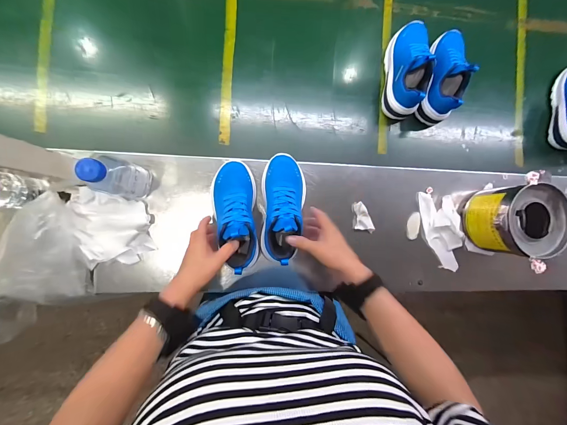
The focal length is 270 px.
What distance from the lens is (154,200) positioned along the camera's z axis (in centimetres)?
52.6

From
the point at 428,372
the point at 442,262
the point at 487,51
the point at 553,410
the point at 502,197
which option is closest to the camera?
the point at 428,372

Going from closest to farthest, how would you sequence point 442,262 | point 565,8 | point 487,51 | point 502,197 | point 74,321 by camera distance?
point 502,197
point 442,262
point 487,51
point 565,8
point 74,321

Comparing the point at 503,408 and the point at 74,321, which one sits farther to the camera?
the point at 503,408

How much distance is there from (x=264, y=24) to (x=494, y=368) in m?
2.100

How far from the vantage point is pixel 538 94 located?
655mm

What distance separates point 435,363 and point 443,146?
49.1 cm

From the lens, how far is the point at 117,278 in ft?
1.717

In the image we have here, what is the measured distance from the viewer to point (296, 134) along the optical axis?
1.899 feet

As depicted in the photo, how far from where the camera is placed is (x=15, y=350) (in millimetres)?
1084

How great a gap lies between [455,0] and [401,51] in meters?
0.420

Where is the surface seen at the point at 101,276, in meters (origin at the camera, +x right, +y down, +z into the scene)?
(-0.345, 0.123, 0.515)

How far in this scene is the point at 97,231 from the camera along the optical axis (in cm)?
48.2

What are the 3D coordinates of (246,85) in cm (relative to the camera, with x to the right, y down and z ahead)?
(-7.8, -26.8, 57.2)

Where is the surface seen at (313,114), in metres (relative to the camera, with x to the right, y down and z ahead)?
(0.065, -0.213, 0.589)

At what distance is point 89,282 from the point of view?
0.507 m

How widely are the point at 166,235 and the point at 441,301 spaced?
5.834 ft

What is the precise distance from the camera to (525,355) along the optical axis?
1517 mm

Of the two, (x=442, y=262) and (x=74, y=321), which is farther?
(x=74, y=321)

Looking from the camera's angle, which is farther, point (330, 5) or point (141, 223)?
point (330, 5)

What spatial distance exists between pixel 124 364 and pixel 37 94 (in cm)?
53.5

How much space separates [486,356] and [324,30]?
6.529ft

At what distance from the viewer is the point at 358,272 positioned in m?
0.407
